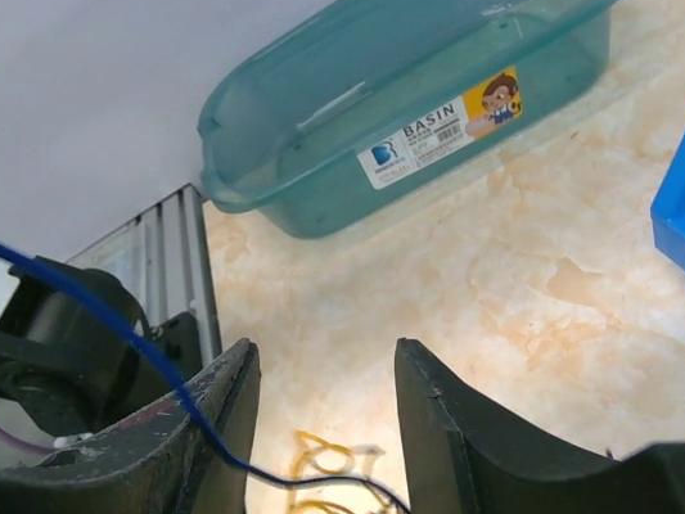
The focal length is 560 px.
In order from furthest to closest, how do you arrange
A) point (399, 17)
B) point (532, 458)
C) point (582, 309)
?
1. point (399, 17)
2. point (582, 309)
3. point (532, 458)

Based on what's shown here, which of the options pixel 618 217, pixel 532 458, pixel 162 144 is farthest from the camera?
pixel 162 144

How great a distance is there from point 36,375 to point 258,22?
1.325 ft

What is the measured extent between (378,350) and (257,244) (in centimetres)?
19.0

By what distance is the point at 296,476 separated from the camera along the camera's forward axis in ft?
1.11

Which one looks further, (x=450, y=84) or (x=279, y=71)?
(x=279, y=71)

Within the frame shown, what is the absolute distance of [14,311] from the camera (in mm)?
312

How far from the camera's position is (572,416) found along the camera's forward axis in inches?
11.22

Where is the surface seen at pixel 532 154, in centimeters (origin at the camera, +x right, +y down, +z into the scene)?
(14.3, -7.7, 41.9)

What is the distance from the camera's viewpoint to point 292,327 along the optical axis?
42.4cm

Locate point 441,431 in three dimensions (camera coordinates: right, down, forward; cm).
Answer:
(1.5, 2.7, 8.6)

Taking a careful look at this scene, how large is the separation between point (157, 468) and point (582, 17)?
0.39 m

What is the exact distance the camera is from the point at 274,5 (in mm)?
555

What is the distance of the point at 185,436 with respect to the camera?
82 millimetres

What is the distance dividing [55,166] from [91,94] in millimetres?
94

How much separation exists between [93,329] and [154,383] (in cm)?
6.9

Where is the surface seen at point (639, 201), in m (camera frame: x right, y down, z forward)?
(0.187, -0.035, 0.349)

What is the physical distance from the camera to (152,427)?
86 millimetres

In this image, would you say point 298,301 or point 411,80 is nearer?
point 298,301

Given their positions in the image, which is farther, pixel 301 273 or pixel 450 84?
pixel 301 273

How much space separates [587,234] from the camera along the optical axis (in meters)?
0.35

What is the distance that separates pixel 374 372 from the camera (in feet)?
1.19

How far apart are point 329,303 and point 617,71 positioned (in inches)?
11.33
